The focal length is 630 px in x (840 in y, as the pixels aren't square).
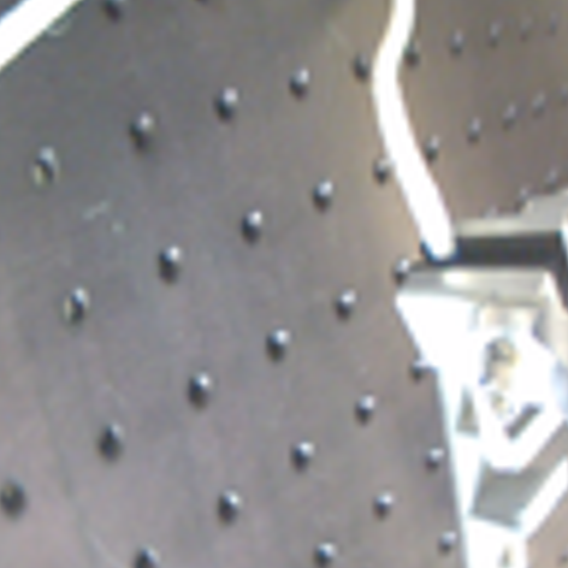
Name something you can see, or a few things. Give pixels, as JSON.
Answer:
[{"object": "cable", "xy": [399, 133]}]

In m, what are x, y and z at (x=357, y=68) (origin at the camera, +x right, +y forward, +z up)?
(0.022, 0.187, 0.050)

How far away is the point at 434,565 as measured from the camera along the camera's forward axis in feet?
0.655

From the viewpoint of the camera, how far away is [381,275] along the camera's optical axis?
18.7 cm

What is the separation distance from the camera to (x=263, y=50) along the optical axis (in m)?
0.164

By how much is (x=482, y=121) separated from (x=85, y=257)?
0.148 m

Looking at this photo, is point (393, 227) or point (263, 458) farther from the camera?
point (393, 227)

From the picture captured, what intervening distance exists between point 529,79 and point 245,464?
16.7 centimetres

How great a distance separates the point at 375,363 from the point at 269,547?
52 millimetres

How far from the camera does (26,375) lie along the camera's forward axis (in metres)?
0.127

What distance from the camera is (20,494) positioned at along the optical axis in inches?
5.04

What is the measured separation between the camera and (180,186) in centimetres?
14.9

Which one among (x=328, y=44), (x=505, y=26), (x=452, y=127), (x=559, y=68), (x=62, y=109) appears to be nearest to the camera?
(x=62, y=109)

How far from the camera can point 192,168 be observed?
0.497 ft

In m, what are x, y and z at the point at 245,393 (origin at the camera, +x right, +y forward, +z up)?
(-0.010, 0.159, -0.021)

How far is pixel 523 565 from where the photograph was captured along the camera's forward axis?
0.229 m

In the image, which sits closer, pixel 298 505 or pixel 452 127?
pixel 298 505
